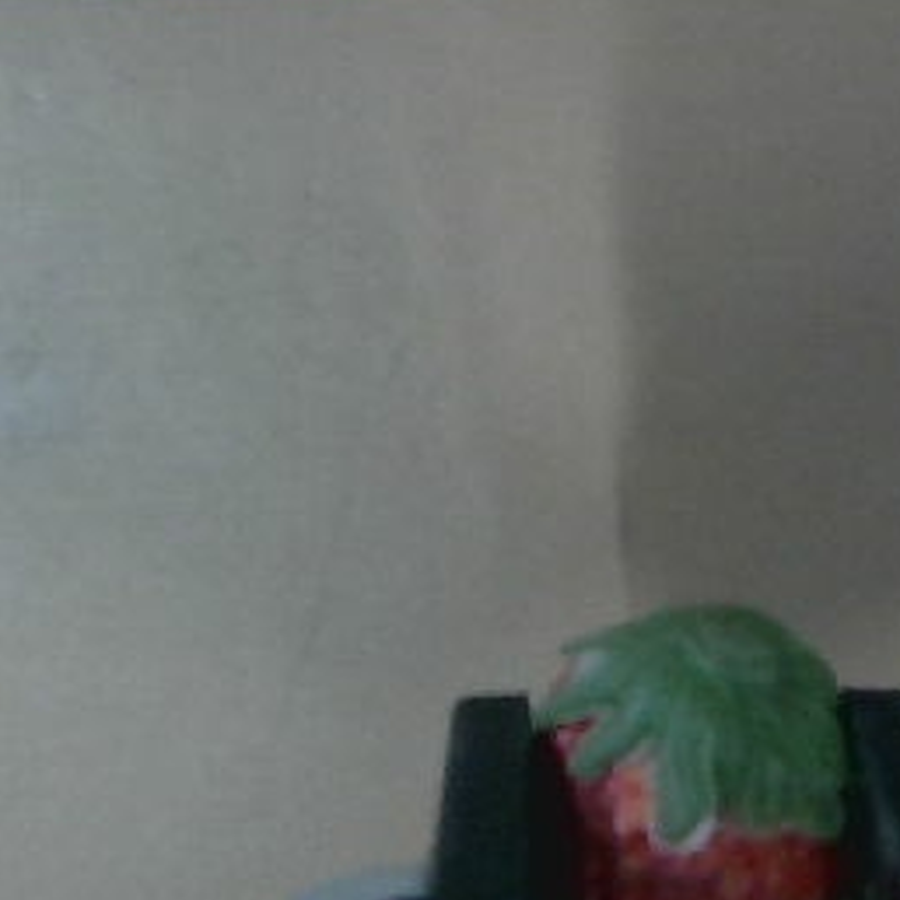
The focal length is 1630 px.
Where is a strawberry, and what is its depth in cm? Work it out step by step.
Position in the image: (684, 723)
Endpoints: (565, 805), (842, 805)
Span in the image = 842 - 565 = 277 px
Actual span: about 2.4 cm
Depth = focal length * actual span / span in the image = 1630 * 2.4 / 277 = 14.1 cm
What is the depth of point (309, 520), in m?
0.17
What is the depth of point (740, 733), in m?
0.14
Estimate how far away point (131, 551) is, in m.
0.17
